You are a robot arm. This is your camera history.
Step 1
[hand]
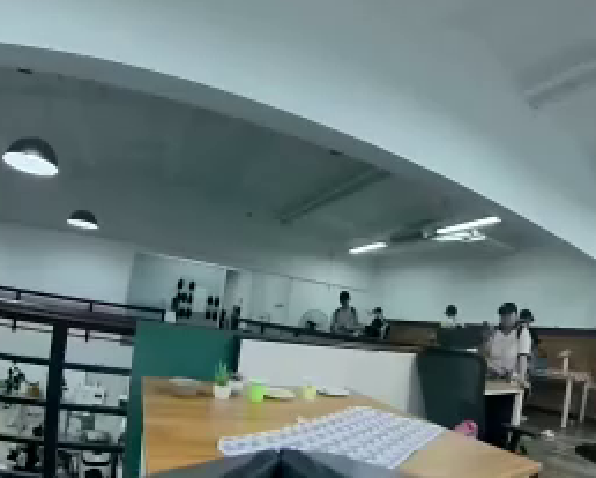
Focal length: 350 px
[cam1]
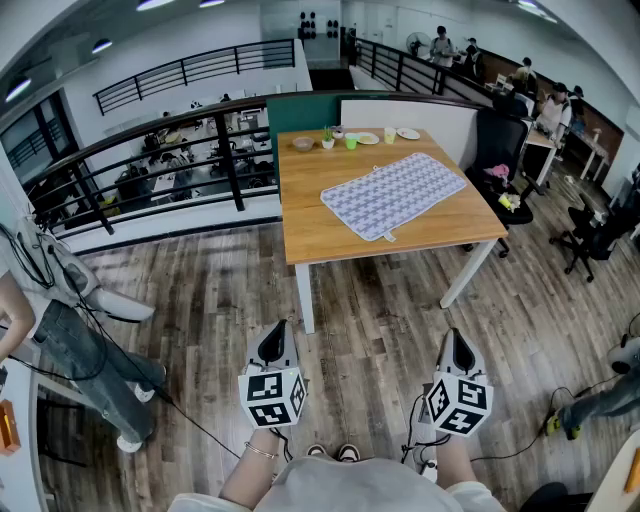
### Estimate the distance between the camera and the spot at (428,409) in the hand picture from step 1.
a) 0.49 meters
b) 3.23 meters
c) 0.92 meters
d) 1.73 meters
d) 1.73 meters

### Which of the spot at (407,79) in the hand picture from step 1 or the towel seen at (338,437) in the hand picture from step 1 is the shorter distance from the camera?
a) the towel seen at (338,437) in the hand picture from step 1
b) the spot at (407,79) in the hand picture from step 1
a) the towel seen at (338,437) in the hand picture from step 1

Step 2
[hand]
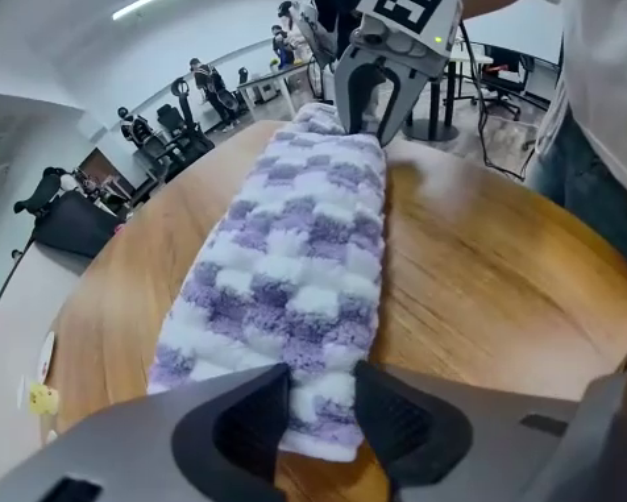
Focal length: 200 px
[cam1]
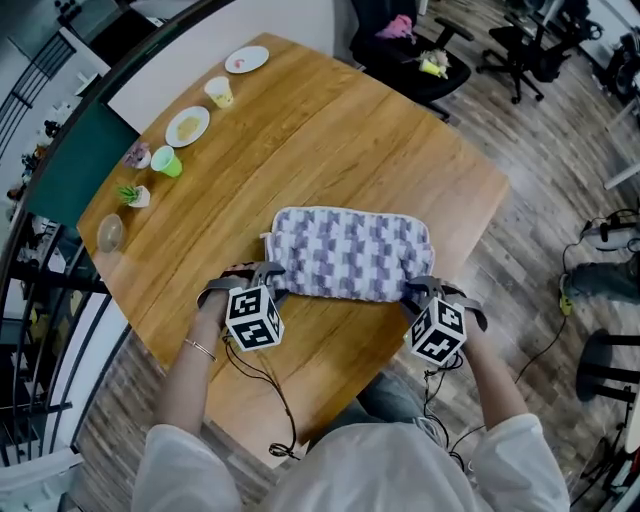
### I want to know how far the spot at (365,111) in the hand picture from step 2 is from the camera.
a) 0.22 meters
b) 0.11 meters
a) 0.22 meters

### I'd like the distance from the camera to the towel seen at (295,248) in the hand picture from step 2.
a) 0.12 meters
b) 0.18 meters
a) 0.12 meters

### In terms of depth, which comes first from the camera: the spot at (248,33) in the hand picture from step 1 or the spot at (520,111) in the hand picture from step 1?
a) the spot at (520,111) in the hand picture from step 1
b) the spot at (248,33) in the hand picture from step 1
b) the spot at (248,33) in the hand picture from step 1

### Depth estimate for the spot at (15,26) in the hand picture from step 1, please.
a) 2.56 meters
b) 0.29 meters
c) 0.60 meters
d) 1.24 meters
d) 1.24 meters

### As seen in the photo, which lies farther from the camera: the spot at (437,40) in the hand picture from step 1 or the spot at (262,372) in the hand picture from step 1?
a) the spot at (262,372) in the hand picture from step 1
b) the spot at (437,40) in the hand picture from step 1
b) the spot at (437,40) in the hand picture from step 1

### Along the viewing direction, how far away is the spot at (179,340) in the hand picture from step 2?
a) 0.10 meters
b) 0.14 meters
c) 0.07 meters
a) 0.10 meters

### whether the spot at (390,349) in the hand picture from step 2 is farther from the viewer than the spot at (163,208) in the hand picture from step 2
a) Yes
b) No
b) No

